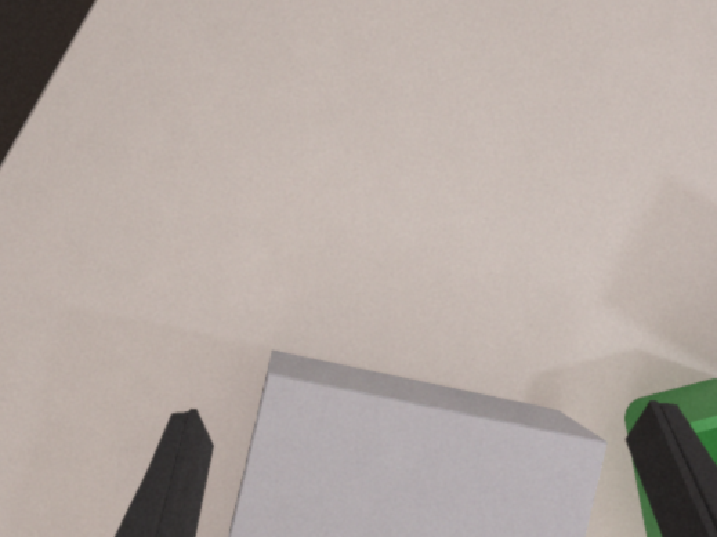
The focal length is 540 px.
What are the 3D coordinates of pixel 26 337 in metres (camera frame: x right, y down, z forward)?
(-0.158, 0.033, 0.254)

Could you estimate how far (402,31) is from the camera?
267mm

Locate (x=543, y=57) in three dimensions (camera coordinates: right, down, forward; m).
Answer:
(0.097, -0.111, 0.277)

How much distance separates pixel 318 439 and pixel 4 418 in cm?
15.4

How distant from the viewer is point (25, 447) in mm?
257

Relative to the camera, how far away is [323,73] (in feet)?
0.865

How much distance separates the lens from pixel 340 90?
0.870 feet

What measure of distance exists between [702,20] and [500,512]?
0.276 meters

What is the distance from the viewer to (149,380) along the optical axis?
26.2 cm

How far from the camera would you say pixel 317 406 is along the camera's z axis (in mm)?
226

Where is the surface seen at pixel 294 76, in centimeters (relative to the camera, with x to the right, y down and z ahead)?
(-3.2, -9.5, 26.2)

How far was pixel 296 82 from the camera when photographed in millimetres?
262

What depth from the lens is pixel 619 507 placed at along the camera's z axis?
29.7cm

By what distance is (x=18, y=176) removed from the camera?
24.9 centimetres
